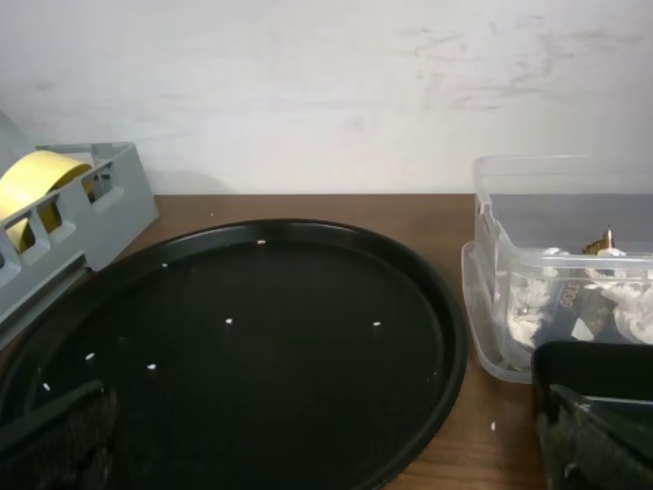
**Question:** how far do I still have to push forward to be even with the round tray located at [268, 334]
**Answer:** 24 cm

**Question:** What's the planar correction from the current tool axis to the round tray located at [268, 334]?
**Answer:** left: 5 cm, then down: 15 cm

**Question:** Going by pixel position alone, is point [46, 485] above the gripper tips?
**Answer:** no

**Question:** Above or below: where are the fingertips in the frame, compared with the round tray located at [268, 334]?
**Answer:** below

